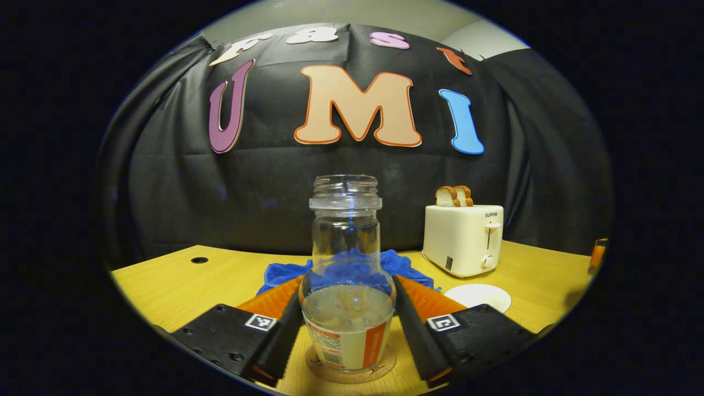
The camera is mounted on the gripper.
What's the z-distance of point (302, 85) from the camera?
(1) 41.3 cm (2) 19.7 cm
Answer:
1
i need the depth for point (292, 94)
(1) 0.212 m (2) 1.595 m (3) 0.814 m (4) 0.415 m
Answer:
4
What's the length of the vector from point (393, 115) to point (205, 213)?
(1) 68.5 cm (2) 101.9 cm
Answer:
1
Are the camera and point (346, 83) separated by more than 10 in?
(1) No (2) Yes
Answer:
2
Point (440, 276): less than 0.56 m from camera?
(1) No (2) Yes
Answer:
2
